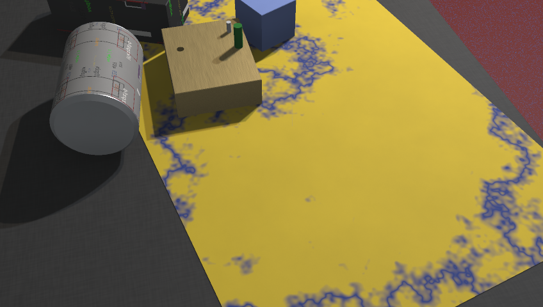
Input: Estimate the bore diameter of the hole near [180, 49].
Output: 0.8 cm
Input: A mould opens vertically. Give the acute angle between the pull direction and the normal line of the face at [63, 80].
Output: 40 degrees
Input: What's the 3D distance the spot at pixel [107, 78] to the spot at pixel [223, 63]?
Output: 12.2 cm
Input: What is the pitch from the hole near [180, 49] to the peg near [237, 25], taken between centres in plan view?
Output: 5.9 cm
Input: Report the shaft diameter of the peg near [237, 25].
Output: 0.9 cm
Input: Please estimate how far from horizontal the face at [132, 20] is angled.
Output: 90 degrees
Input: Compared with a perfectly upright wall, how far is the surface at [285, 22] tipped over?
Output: 0 degrees
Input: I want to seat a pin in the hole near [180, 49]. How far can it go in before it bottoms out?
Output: 0.5 cm
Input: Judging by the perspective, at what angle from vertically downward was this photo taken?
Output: 42 degrees
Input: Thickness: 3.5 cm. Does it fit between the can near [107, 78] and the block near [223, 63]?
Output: No
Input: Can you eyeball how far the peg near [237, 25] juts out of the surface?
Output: 2.5 cm
